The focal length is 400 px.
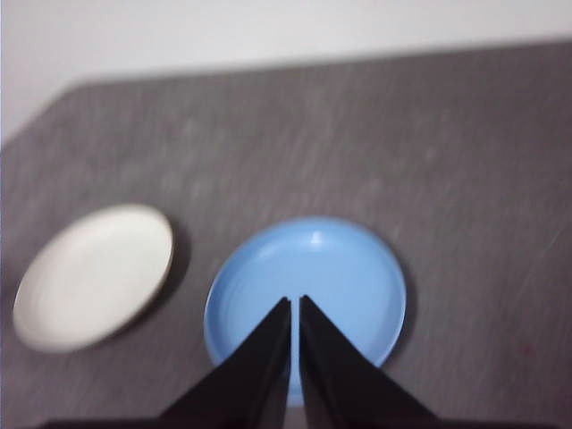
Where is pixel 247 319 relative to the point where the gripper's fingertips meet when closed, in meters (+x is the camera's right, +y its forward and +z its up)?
(-0.049, 0.293, -0.080)

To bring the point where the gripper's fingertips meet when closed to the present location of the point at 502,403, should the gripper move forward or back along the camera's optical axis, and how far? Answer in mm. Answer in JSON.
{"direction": "forward", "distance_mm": 196}

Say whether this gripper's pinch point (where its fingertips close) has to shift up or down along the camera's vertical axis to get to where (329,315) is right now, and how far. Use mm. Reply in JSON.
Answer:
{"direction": "down", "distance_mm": 71}

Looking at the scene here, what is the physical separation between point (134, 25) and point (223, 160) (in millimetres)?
399

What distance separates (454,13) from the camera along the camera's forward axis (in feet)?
2.08

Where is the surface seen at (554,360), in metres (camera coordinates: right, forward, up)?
(0.214, 0.331, -0.121)

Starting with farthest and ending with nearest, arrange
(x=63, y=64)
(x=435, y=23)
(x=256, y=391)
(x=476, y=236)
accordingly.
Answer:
(x=63, y=64), (x=435, y=23), (x=476, y=236), (x=256, y=391)

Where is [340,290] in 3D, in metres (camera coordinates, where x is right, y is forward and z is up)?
(0.049, 0.414, -0.080)

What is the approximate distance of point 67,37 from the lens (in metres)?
0.85

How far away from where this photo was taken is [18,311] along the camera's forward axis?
47.2cm

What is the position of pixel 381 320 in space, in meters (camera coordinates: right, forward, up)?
(0.083, 0.381, -0.101)

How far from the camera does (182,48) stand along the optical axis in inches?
31.81

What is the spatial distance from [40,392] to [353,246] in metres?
0.36

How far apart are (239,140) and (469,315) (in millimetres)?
416

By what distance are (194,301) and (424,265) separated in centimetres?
25.3

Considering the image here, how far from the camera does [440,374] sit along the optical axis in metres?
0.34

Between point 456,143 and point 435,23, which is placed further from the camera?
point 435,23

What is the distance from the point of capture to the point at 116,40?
0.83m

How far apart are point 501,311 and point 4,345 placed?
1.785ft

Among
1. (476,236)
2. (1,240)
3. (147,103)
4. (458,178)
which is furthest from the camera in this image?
(147,103)

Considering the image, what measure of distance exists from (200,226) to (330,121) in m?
0.25

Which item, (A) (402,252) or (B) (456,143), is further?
(B) (456,143)

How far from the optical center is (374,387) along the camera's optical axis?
7.4 cm

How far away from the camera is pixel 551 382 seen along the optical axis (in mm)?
321

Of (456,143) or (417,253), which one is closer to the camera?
(417,253)

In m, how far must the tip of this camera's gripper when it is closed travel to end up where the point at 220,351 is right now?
0.29

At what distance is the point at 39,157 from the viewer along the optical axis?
74.2 centimetres
